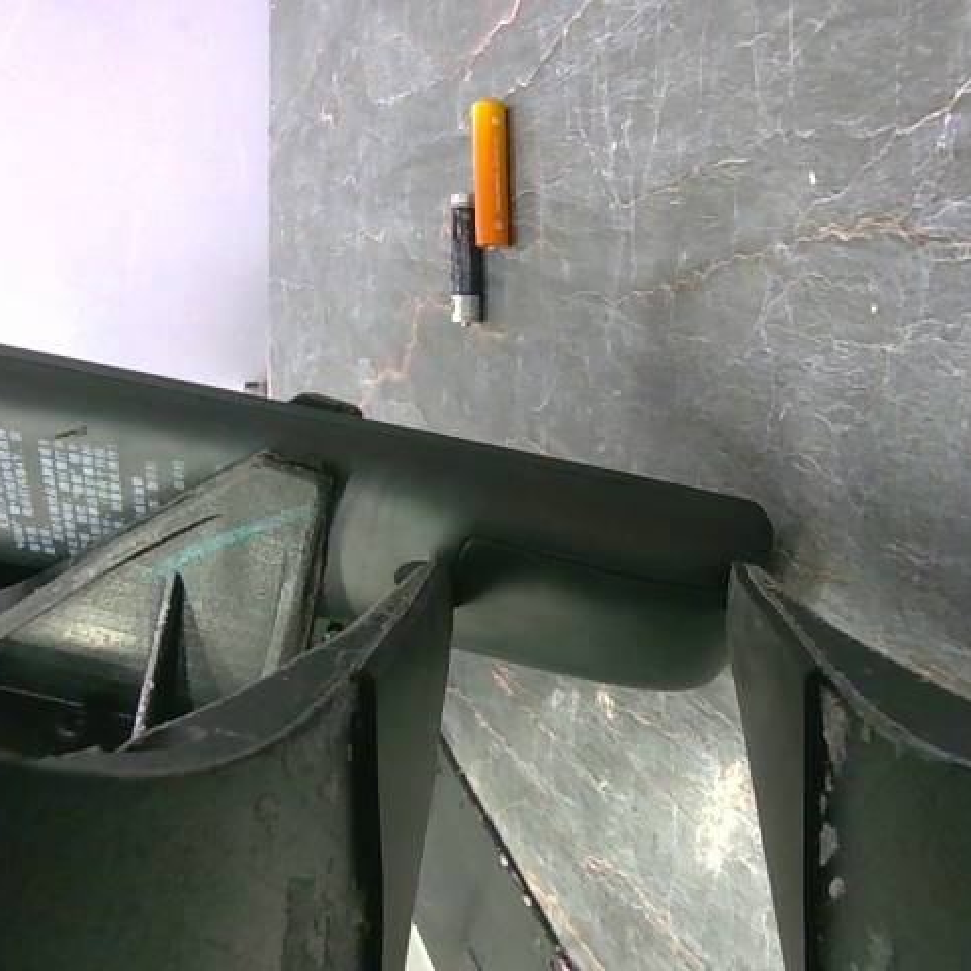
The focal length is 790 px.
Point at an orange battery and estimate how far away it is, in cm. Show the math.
Position in the image: (490, 112)
Endpoints: (489, 101), (494, 245)
Size in the image = sqrt((494 - 489)^2 + (245 - 101)^2) = 144 px
Physical size: about 4.2 cm
Depth = focal length * physical size / size in the image = 790 * 4.2 / 144 = 23.0 cm
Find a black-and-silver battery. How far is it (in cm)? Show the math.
Position in the image: (468, 257)
Endpoints: (466, 194), (468, 324)
Size in the image = sqrt((468 - 466)^2 + (324 - 194)^2) = 130 px
Physical size: about 4.2 cm
Depth = focal length * physical size / size in the image = 790 * 4.2 / 130 = 25.5 cm
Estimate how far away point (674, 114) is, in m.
0.179
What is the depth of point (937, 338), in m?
0.131
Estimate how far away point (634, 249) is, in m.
0.197
